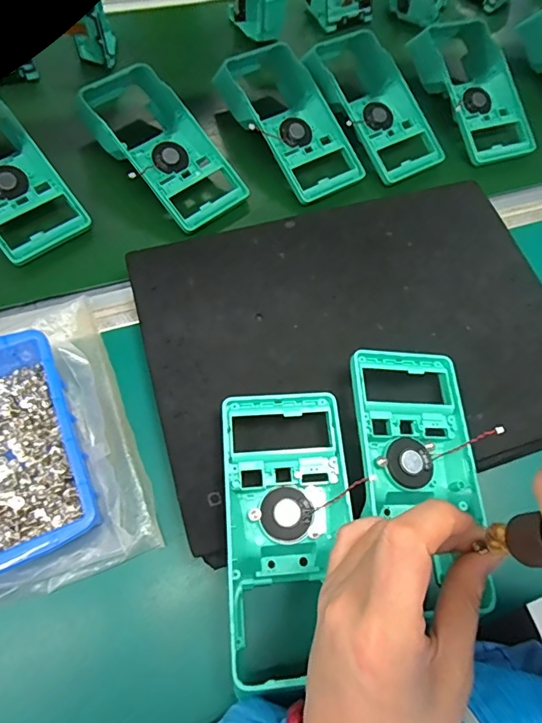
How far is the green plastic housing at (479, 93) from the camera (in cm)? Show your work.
Opposite edges: (445, 22), (498, 162)
Actual size ≈ 17.3 cm
Size in the image = √((498 - 445)² + (162 - 22)²) = 150 px
Focal length ≈ 450 px
Distance = focal length · actual size / size in the image = 450 · 17.3 / 150 = 51.9 cm
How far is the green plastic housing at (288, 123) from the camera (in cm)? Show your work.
Opposite edges: (243, 52), (331, 194)
Actual size ≈ 17.6 cm
Size in the image = √((331 - 243)² + (194 - 52)²) = 167 px
Distance = focal length · actual size / size in the image = 450 · 17.6 / 167 = 47.4 cm
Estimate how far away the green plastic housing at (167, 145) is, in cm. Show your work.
Opposite edges: (105, 77), (216, 218)
Actual size ≈ 17.8 cm
Size in the image = √((216 - 105)² + (218 - 77)²) = 179 px
Distance = focal length · actual size / size in the image = 450 · 17.8 / 179 = 44.7 cm
